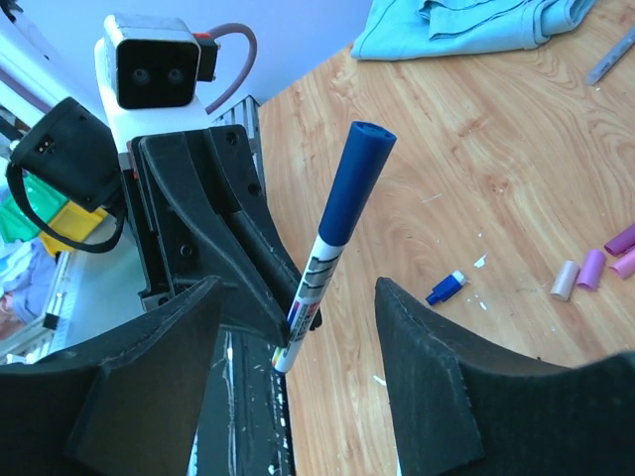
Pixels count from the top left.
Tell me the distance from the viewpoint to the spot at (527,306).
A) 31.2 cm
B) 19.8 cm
A) 31.2 cm

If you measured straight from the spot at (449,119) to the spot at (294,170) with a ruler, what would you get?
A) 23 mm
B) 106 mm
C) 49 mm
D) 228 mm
D) 228 mm

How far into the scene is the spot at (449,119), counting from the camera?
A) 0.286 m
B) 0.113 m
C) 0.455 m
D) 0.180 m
C) 0.455 m

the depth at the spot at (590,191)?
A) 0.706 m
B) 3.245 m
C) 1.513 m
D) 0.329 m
D) 0.329 m

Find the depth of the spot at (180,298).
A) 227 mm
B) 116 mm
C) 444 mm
B) 116 mm

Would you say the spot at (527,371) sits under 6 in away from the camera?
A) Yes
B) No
A) Yes

